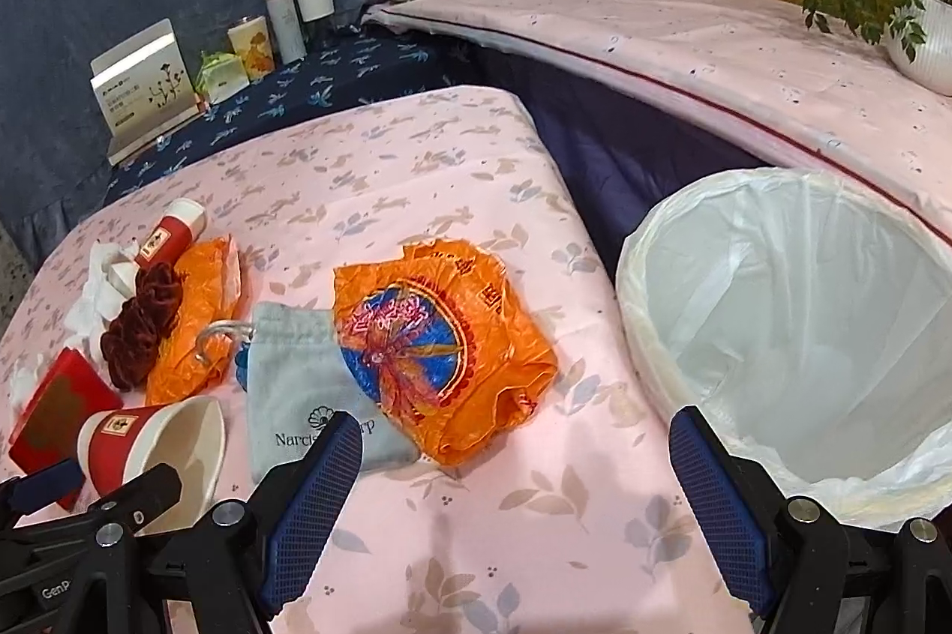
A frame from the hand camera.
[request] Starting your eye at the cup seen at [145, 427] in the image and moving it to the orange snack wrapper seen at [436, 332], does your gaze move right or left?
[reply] Right.
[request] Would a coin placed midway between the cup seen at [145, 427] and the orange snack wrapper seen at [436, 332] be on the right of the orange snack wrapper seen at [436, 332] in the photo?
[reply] No.
